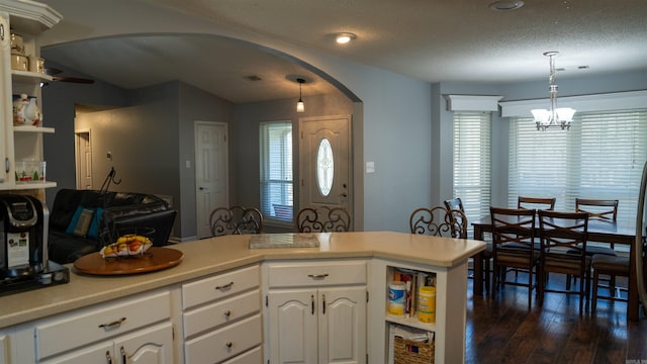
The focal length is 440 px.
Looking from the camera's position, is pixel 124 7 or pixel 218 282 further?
pixel 124 7

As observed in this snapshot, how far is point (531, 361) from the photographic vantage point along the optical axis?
305 cm

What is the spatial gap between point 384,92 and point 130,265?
388 cm

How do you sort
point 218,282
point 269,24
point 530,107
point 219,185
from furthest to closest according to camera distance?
1. point 219,185
2. point 530,107
3. point 269,24
4. point 218,282

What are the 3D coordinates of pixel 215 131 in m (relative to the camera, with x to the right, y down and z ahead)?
(-1.89, -0.88, 7.74)

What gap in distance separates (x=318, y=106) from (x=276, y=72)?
0.92 metres

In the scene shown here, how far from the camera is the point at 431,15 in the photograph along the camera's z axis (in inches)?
125

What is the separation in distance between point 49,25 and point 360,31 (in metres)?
2.29

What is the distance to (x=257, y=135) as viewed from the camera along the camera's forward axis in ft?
25.3

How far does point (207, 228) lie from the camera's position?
24.9 feet

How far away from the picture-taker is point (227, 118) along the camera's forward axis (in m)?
7.93

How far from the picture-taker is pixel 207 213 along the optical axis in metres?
7.62

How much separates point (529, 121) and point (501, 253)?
2.45 m

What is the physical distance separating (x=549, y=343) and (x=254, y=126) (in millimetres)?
5722

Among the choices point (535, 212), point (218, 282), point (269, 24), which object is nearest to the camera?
point (218, 282)

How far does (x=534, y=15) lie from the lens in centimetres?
315

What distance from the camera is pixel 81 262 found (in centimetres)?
210

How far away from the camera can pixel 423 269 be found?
2.32m

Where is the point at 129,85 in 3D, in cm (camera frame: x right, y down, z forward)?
(-339, -169, 772)

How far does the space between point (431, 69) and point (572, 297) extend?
2.85 meters

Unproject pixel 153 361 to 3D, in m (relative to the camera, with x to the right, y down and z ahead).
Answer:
(-0.75, 0.79, 1.93)

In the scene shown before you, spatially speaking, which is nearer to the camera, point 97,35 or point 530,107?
point 97,35

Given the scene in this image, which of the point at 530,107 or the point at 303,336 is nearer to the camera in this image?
the point at 303,336
